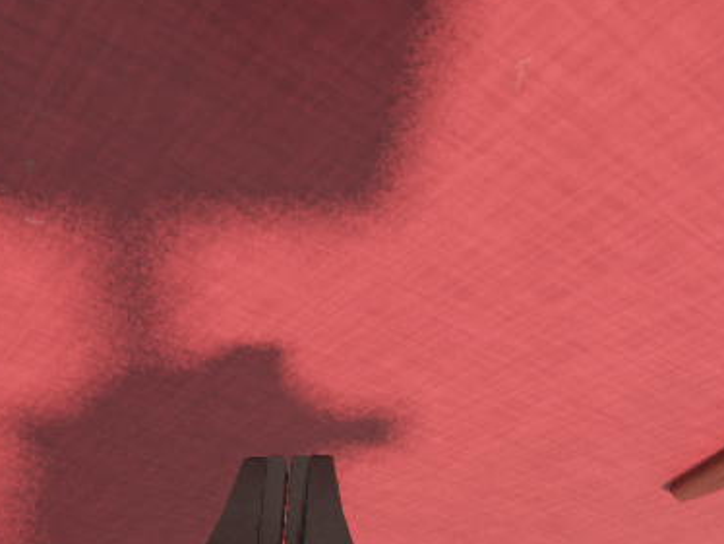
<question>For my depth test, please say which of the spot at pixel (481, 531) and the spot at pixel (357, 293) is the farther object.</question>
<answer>The spot at pixel (481, 531) sits farther back.</answer>
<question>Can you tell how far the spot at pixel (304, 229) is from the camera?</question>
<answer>About 4.6 inches from the camera.</answer>
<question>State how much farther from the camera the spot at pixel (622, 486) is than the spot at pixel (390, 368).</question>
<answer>Around 1.9 inches, I think.</answer>
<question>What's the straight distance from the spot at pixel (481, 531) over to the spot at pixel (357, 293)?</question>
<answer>My estimate is 5.0 inches.</answer>
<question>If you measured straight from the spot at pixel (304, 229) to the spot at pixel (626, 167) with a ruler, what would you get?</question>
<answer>It comes to 2.0 inches.</answer>
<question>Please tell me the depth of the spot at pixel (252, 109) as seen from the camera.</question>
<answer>Approximately 3.8 inches.</answer>
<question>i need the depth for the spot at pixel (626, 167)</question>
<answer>Roughly 4.1 inches from the viewpoint.</answer>
